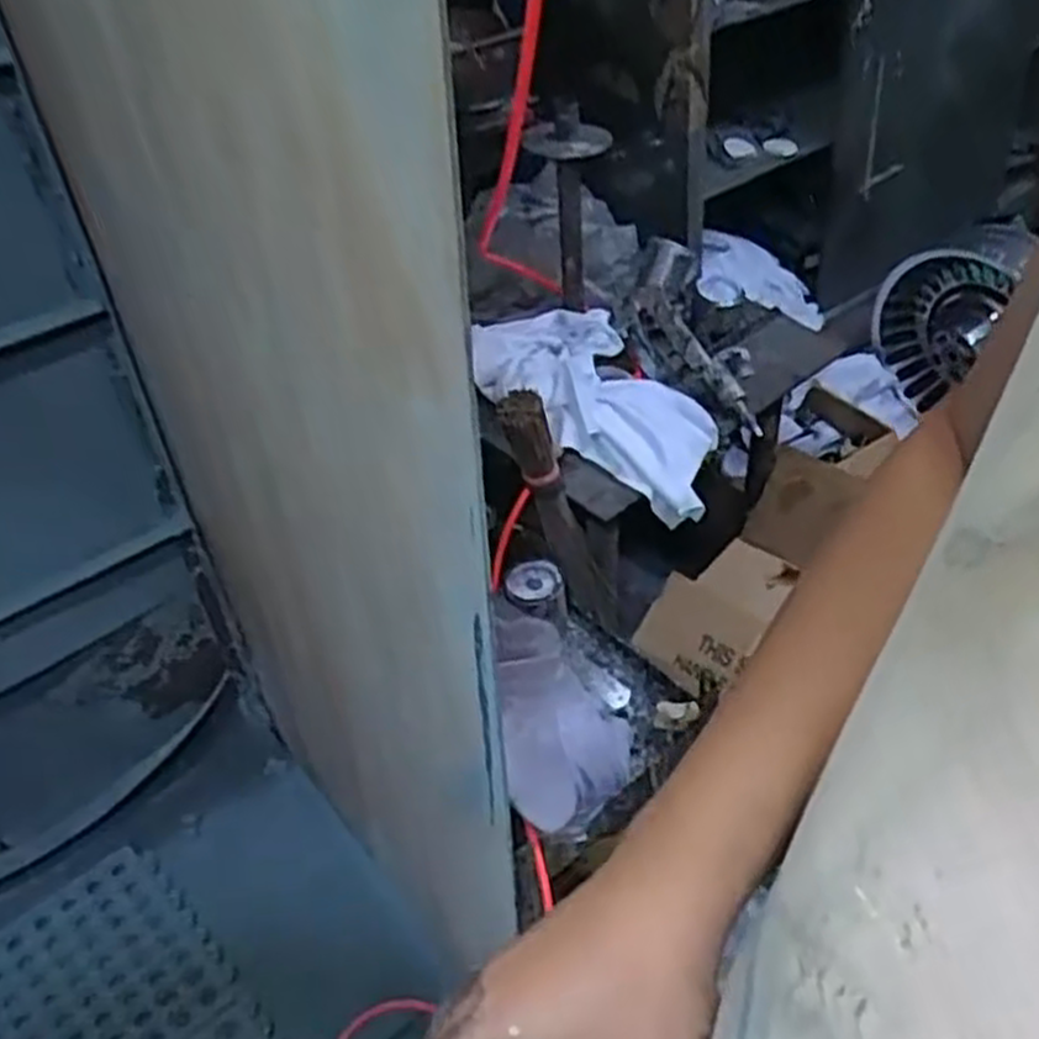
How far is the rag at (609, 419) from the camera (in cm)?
123.9
